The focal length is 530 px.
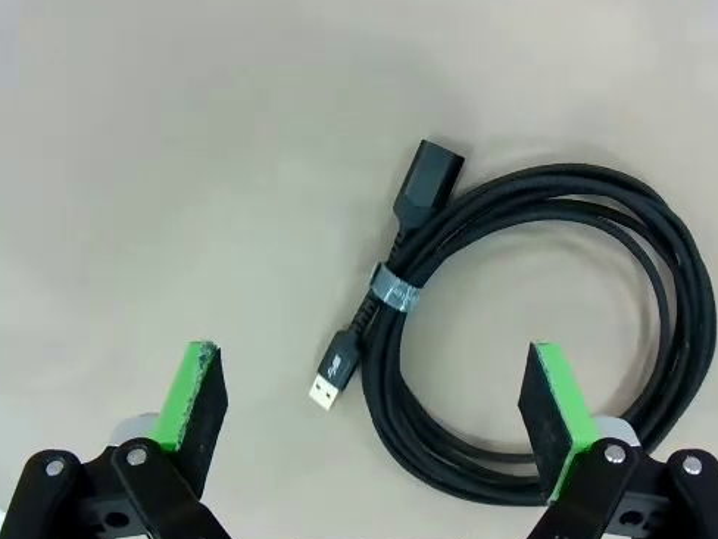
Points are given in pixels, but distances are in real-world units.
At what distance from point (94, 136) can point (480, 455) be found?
224 millimetres

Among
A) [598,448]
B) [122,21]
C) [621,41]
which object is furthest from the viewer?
[122,21]

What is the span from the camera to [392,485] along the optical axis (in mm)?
236

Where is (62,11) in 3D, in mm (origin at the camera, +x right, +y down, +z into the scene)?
(-141, -122, 205)

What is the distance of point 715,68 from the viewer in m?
0.18

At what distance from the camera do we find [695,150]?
18.8 cm

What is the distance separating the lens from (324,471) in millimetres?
238

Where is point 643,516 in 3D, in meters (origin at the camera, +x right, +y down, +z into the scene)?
(0.059, 0.051, 0.091)

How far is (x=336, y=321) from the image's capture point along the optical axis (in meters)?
0.22

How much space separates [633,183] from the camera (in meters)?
0.18

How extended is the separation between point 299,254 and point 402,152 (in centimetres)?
5.8

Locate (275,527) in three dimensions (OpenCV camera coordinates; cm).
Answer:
(-4.2, 13.2, 24.9)

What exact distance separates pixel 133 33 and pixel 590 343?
23.9cm

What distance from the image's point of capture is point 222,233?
218 millimetres

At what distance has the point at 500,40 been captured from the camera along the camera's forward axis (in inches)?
7.43

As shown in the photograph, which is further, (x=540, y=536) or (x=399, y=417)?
(x=399, y=417)

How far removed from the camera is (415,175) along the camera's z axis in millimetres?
196

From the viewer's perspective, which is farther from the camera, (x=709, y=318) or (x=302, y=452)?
(x=302, y=452)

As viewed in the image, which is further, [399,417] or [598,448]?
[399,417]

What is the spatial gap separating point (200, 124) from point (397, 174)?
0.08m

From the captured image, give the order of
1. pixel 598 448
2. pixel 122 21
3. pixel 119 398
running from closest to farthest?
1. pixel 598 448
2. pixel 122 21
3. pixel 119 398

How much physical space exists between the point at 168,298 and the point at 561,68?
0.19m

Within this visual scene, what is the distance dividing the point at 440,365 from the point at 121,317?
0.15 metres
